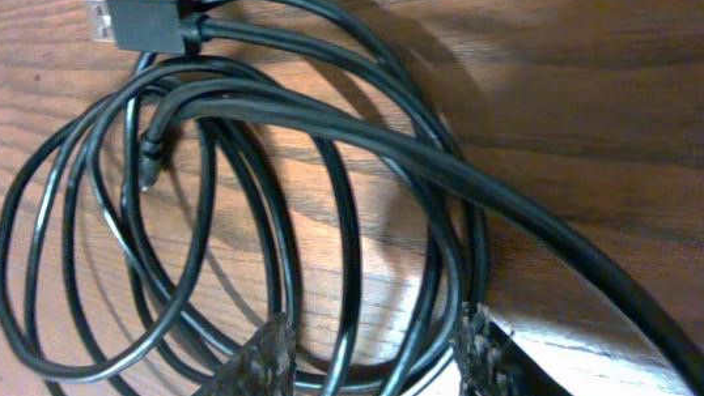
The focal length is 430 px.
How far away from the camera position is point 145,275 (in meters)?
0.170

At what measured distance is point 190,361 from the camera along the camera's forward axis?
17.7 centimetres

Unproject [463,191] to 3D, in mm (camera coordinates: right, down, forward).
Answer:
(22, -1, 83)

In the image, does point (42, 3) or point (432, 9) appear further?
point (42, 3)

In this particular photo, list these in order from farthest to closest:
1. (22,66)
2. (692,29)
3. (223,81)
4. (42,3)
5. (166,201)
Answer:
(22,66)
(42,3)
(166,201)
(223,81)
(692,29)

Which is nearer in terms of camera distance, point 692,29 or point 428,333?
point 692,29

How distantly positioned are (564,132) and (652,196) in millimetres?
21

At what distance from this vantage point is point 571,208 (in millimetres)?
89

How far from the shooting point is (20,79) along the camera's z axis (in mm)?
219

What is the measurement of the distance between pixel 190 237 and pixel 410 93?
0.357 ft

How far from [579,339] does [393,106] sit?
7.0 cm

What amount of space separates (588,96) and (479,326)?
0.166 ft

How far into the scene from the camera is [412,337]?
4.19 inches

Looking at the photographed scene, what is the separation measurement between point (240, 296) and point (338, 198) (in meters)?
0.065

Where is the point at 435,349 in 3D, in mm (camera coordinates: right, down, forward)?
(21, 39, 107)

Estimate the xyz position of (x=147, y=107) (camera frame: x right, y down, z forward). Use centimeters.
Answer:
(-7.7, -3.4, 16.1)

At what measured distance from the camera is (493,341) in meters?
0.071

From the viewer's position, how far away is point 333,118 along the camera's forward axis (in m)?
0.095

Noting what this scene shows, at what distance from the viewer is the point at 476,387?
6.9cm

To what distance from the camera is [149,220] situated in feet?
0.583

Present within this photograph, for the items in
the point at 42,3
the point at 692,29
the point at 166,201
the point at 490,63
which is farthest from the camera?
the point at 42,3

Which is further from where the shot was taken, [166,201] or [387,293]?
[166,201]

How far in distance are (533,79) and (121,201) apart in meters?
0.162
